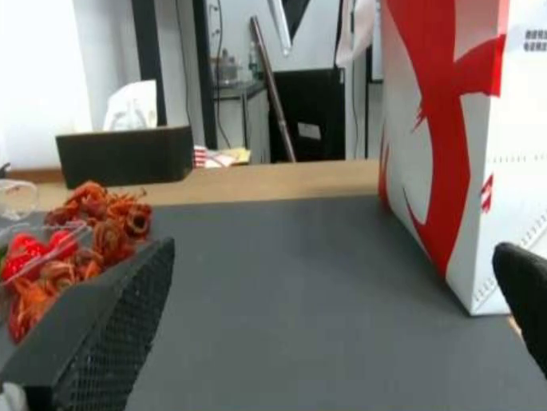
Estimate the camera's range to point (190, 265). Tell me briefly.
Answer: The distance between the lens and point (190, 265) is 44.4 centimetres.
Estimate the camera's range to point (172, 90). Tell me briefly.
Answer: The distance between the lens and point (172, 90) is 115.7 centimetres.
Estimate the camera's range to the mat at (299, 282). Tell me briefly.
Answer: The distance between the lens and the mat at (299, 282) is 38.8 centimetres.
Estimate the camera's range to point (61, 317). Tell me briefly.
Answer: The distance between the lens and point (61, 317) is 8.7 centimetres.
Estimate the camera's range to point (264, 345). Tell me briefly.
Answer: The distance between the lens and point (264, 345) is 30.8 centimetres.
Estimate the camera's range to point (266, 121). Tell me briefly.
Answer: The distance between the lens and point (266, 121) is 271.3 centimetres.
